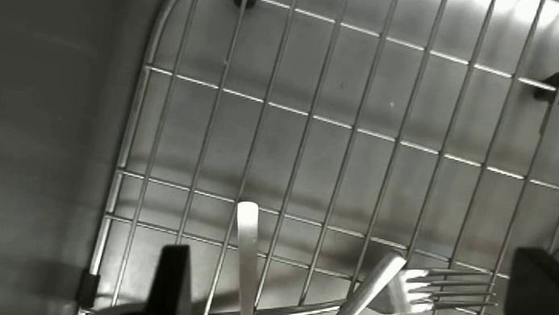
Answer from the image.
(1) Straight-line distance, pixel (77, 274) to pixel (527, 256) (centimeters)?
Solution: 26.1 centimeters
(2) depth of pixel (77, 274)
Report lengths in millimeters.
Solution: 336 millimeters
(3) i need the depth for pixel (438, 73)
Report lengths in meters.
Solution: 0.362 meters
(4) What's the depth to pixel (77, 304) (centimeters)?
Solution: 34.0 centimeters
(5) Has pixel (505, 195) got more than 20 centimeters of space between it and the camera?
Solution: yes
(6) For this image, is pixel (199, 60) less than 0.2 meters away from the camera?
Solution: no
